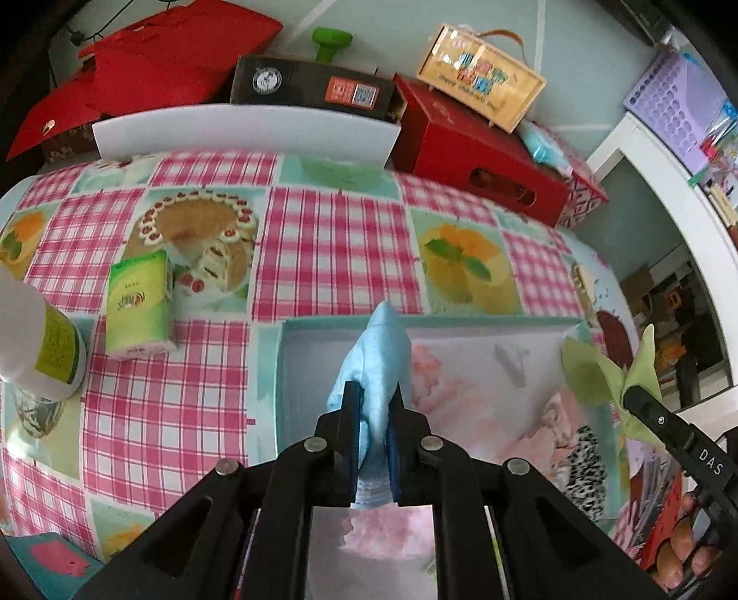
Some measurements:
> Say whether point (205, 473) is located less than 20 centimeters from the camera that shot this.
yes
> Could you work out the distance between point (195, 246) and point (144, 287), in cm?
around 5.7 centimeters
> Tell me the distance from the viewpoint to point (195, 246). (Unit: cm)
around 17.8 centimeters
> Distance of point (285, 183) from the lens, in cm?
around 22.4 centimeters
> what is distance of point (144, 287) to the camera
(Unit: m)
around 0.134 meters
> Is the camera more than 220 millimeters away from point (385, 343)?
no
